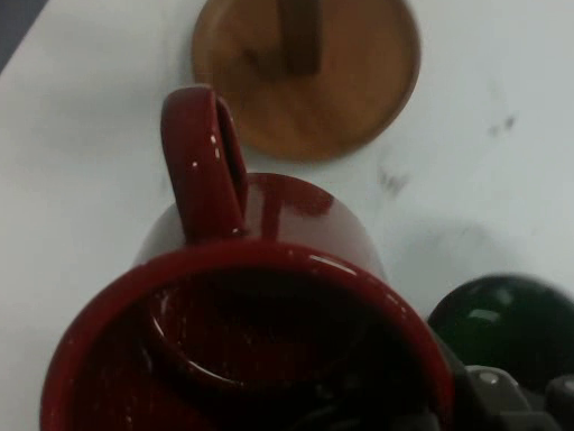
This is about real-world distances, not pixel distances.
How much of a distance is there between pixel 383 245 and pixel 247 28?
16.8cm

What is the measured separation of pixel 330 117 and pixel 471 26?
4.69 inches

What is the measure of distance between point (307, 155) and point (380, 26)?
0.10 m

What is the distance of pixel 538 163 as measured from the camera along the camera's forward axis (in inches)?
17.10

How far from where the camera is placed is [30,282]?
0.43 m

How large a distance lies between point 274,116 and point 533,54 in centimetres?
17.7

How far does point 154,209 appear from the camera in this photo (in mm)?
440

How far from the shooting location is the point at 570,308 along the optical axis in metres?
0.33

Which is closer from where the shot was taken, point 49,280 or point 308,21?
point 308,21

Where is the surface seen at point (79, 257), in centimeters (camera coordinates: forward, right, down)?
(43.6, -13.3, 2.7)

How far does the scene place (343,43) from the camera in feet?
1.46

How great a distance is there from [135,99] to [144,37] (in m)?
0.04

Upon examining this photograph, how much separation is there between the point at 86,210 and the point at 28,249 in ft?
0.14

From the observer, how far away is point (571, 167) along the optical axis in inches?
17.03

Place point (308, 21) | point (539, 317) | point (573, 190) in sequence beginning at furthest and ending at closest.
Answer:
point (573, 190) > point (308, 21) > point (539, 317)

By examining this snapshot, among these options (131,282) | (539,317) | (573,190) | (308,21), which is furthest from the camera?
(573,190)

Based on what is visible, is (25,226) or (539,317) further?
(25,226)

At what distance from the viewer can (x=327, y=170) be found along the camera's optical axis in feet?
1.44

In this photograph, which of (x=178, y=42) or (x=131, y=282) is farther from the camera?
(x=178, y=42)

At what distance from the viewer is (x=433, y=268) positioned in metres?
0.42

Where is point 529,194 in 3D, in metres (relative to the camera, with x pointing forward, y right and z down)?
(0.429, 0.153, -0.013)

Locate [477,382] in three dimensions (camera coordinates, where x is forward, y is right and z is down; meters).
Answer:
(0.137, 0.039, 0.034)

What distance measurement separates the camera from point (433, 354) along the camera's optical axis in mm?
135
